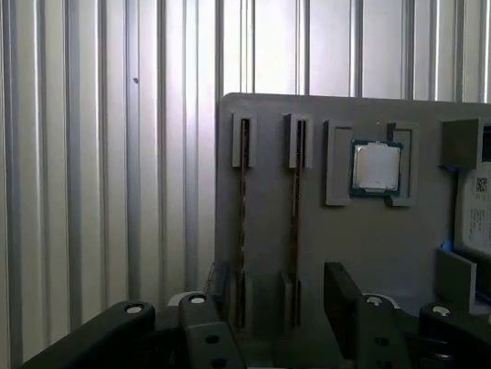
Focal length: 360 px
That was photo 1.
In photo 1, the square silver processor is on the right.
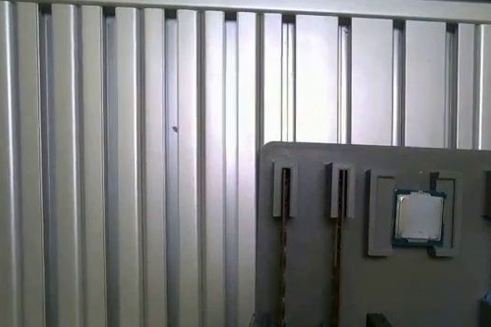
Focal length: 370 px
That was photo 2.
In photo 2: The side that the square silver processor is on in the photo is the right.
